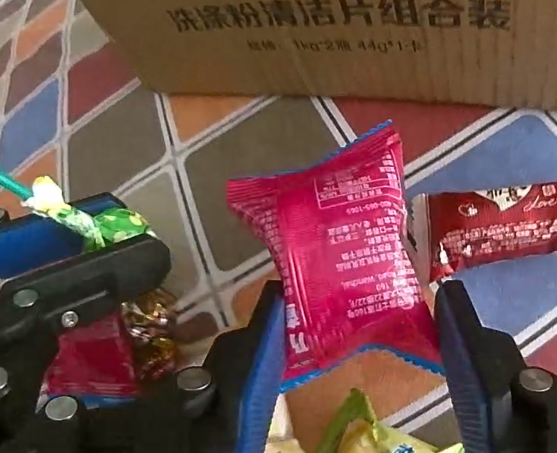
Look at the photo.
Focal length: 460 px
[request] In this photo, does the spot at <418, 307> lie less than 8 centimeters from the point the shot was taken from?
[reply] no
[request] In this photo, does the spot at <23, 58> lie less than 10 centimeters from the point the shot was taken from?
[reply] no
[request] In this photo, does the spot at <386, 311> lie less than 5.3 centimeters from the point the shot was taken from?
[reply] no
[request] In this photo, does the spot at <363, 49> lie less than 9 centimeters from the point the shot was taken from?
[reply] no
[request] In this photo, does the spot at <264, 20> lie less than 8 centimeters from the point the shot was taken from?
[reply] no
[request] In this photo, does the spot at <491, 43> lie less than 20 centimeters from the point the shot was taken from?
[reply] yes
